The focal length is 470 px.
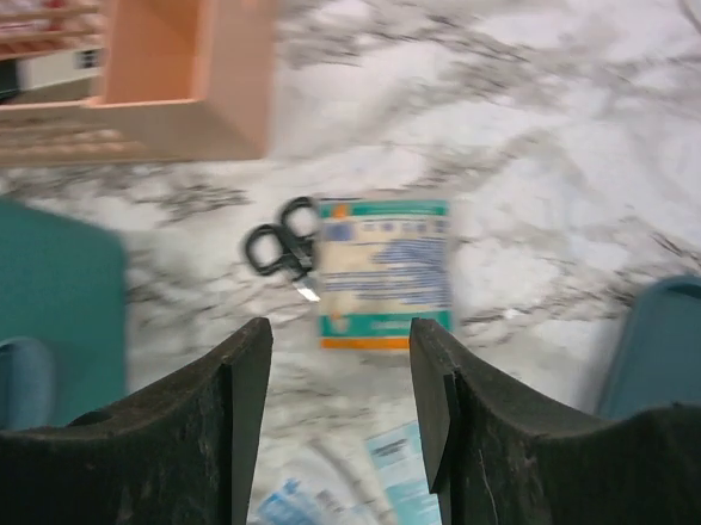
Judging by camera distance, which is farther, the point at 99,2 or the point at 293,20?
the point at 293,20

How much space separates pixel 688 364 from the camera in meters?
0.253

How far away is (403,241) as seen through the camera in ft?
0.898

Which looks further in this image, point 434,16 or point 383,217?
point 434,16

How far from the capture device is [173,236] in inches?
13.32

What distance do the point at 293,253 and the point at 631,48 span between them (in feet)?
0.813

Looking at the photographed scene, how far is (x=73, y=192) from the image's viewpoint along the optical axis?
362mm

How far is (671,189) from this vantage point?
0.270 metres

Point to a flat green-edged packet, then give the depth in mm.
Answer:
(383, 269), 274 mm

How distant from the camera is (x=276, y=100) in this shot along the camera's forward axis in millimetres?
334

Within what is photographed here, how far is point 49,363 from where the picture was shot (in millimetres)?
227

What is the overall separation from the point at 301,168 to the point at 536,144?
0.153m

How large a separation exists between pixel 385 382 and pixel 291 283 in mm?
88

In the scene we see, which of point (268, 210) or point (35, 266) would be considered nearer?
point (35, 266)

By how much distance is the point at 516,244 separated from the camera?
28.5cm

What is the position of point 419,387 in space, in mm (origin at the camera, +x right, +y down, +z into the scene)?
(19, 35, 130)

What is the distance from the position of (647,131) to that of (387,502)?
273mm

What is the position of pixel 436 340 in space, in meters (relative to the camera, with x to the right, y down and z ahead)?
(0.022, 0.020, 0.118)
